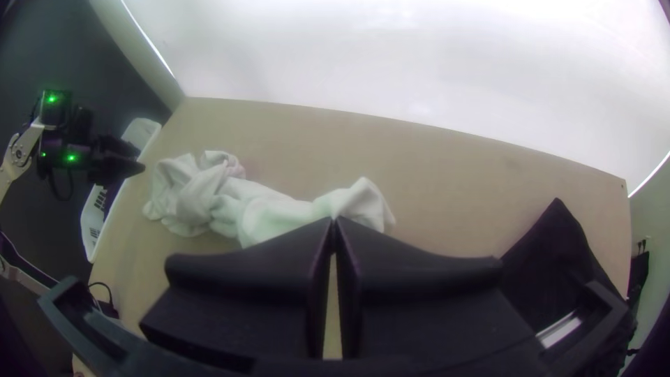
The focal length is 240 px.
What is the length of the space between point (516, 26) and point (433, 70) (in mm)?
191

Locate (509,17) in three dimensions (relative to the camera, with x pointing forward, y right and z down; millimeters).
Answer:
(247, 269, -222)

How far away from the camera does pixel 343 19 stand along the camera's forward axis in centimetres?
39.8

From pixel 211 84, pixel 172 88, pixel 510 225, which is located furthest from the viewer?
pixel 172 88

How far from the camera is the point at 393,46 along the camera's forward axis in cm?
40.5

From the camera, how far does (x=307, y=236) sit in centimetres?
7.2

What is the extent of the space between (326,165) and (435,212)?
18.4 cm

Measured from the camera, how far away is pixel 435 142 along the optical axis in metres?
0.360

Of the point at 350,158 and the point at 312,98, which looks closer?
the point at 350,158

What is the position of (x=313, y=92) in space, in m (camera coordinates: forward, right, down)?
(0.610, -0.057, -0.177)

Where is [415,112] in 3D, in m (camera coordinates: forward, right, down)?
(0.512, 0.180, -0.107)

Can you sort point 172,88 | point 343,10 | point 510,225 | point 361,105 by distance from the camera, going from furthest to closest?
1. point 172,88
2. point 361,105
3. point 343,10
4. point 510,225

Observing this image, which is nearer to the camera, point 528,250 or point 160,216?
point 528,250

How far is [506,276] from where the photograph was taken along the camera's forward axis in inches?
8.12

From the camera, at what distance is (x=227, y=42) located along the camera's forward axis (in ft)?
1.876

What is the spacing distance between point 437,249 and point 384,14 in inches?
15.01

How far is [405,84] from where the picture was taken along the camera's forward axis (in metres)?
0.467

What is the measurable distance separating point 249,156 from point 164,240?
0.862 ft

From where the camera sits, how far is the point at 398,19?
1.161 ft

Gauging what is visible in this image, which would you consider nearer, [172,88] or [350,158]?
[350,158]

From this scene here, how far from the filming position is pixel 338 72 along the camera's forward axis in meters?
0.518

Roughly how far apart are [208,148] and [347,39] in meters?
0.385

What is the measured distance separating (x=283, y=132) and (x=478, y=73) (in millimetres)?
388
